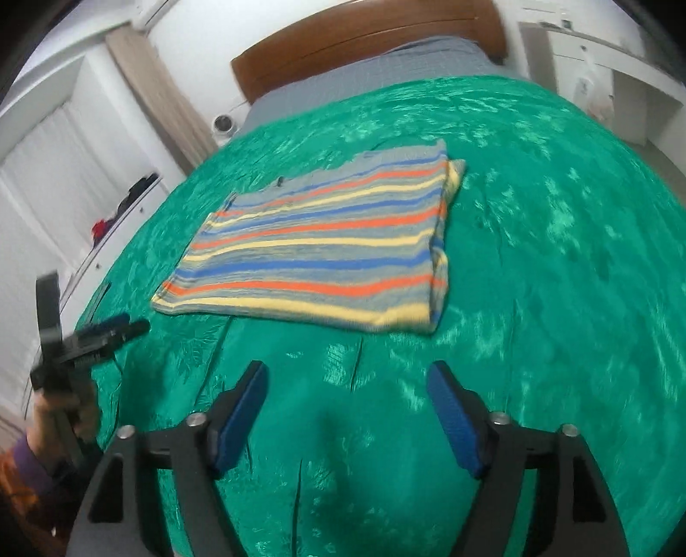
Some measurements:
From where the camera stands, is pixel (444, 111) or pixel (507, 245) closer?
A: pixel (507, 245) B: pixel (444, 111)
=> A
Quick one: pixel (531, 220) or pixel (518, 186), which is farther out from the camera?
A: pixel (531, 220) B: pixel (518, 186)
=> B
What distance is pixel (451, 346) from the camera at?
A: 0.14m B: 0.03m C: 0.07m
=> A
